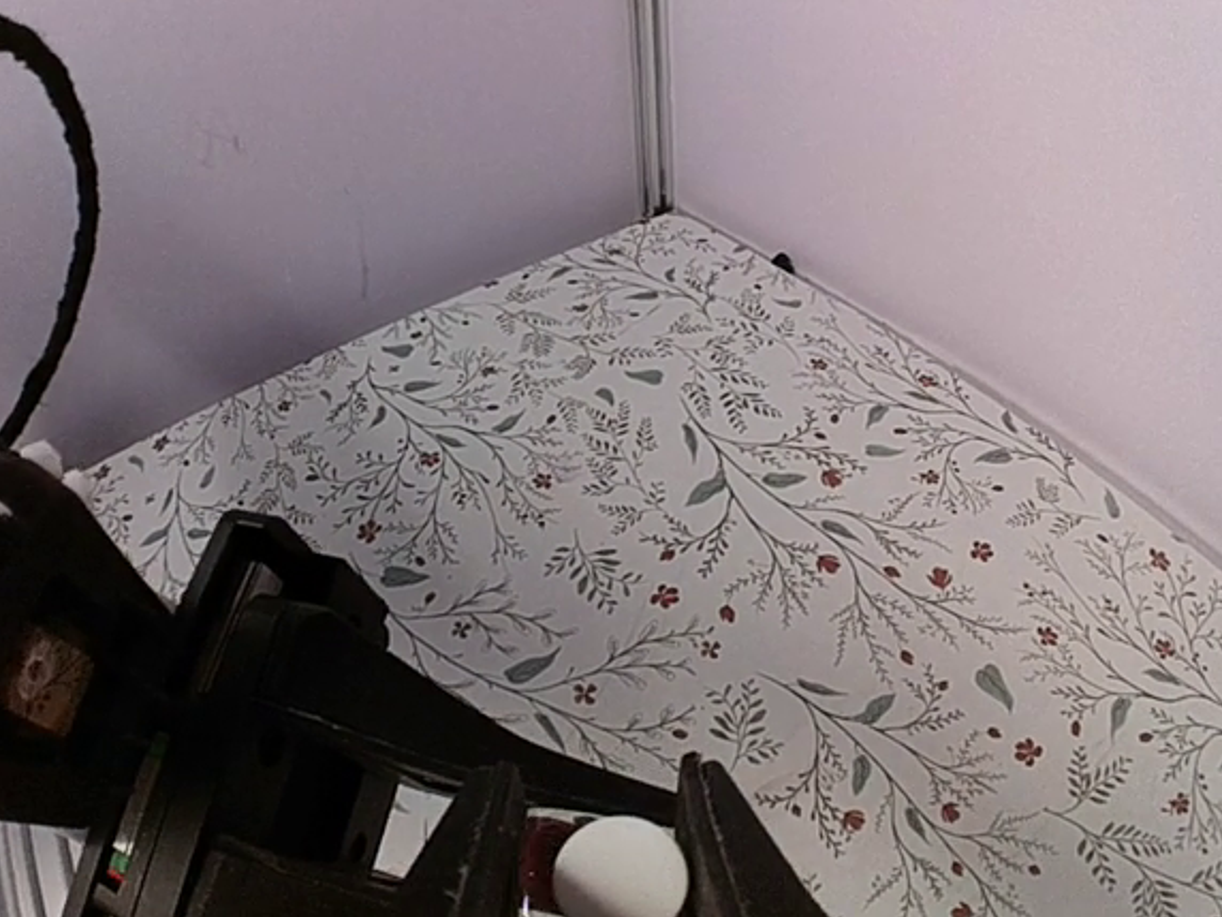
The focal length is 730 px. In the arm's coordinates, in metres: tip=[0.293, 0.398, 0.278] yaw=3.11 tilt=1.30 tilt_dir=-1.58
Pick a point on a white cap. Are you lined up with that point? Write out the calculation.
White cap: at (622, 881)
Spot straight below the gripper: (600, 824)
Offset right in the picture ≈ 0.005 m
Offset up in the picture ≈ -0.017 m
Picture right, in the arm's axes = (cos(yaw), sin(yaw)) = (cos(3.11), sin(3.11)) = (-1.000, 0.032)
Picture up, in the arm's axes = (-sin(yaw), cos(yaw)) = (-0.032, -1.000)
Move = offset right × picture right + offset up × picture up = 0.005 × (-1.000, 0.032) + (-0.017) × (-0.032, -1.000) = (-0.004, 0.017) m
Goal = tip + move = (0.293, 0.398) + (-0.004, 0.017) = (0.289, 0.415) m
Distance to move = √((-0.004)² + 0.017²) = 0.017 m
Lined up (within 0.02 m)? 0.017 < 0.02, so yes
